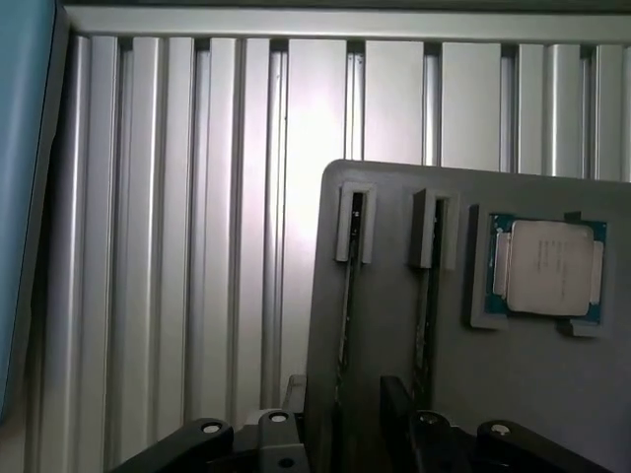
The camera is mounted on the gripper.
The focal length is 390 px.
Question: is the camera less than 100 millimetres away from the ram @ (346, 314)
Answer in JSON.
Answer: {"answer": false}

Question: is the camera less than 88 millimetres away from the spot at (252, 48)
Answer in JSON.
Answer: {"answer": false}

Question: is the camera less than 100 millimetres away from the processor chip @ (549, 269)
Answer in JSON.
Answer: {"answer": false}

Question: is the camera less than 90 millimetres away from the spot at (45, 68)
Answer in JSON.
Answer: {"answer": false}

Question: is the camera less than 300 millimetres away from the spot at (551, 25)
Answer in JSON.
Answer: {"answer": true}

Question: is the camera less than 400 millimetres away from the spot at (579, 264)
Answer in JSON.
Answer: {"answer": true}

